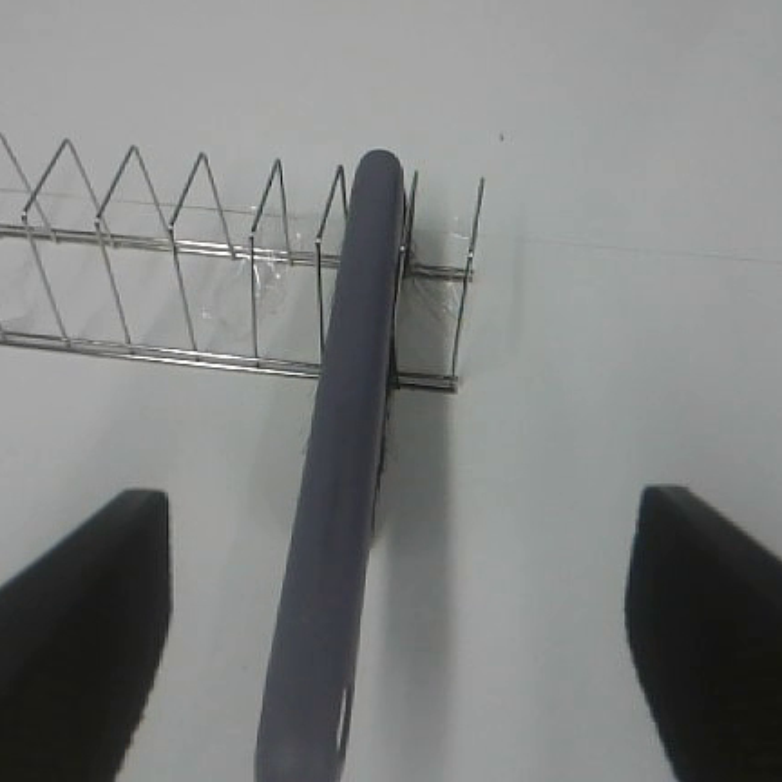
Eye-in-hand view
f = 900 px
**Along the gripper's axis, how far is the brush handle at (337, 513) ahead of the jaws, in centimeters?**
Approximately 19.1 cm.

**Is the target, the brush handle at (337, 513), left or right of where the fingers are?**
Left, judging by the image.

